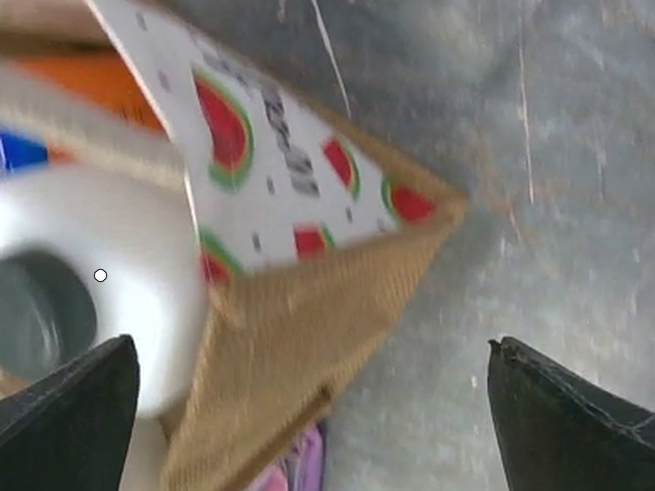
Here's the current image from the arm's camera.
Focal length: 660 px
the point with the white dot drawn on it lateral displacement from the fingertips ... Left: 2.2 inches.
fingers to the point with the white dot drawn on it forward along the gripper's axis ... 1.3 inches.
